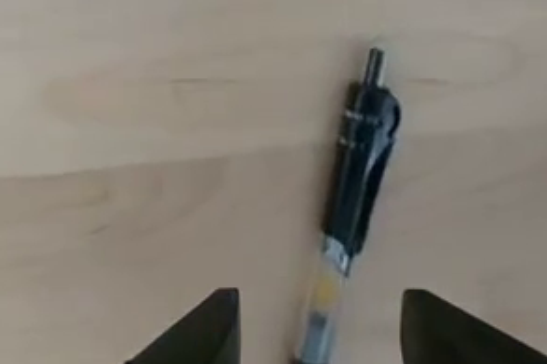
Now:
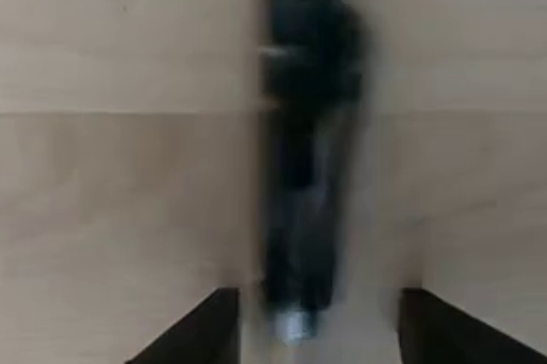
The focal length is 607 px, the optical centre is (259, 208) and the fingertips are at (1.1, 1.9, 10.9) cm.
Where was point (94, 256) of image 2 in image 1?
[173, 249]
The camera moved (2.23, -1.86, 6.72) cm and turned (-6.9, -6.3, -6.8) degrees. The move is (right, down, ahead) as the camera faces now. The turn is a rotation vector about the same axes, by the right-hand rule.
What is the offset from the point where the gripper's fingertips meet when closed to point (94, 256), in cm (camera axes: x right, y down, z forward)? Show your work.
In image 1: (173, 249)
Lens distortion: small
With the camera's turn undone = (173, 249) rotated by (6.9, 6.3, 6.8) degrees = (240, 169)
Shift in x = 240 - 94 = 146 px
Pixels from centre = 240 - 259 = -19 px
Depth = (focal length × move right - pixels from centre × move ahead) / shift = (607 × 2.23 - (-19) × 6.72) / 146 = (1353.61 - (-127.68)) / 146 = 1481.29 / 146 = 10.1 cm
Right of the camera = (x - centre x) × depth / focal length = (94 - 259) × 10.1 / 607 = -2.7 cm
Down from the camera = (y - centre y) × depth / focal length = (256 - 208) × 10.1 / 607 = 0.8 cm
Offset = (right, down, depth) - fingertips = (-2.7, 0.8, 10.1) - (1.1, 1.9, 10.9) = (-3.8, -1.1, -0.8) cm
Would closing now pinch that exact spot? maybe
